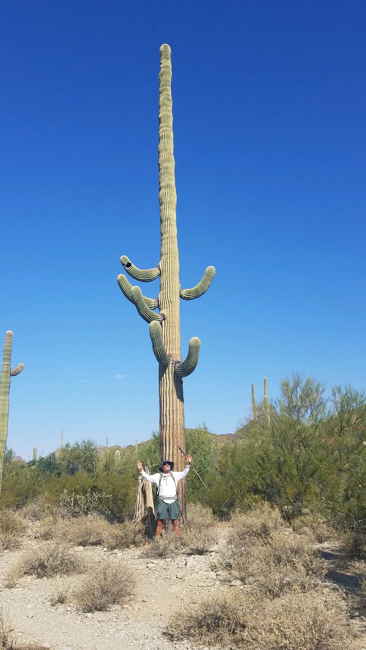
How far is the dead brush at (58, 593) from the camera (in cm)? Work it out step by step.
Edges: (56, 581), (56, 605)
True size parallel to the image plane ~ 29.2 cm
Apparent size = 605 - 581 = 24 px
Focal length ~ 490 px
Distance = focal length * true size / apparent size = 490 * 29.2 / 24 = 596.2 cm
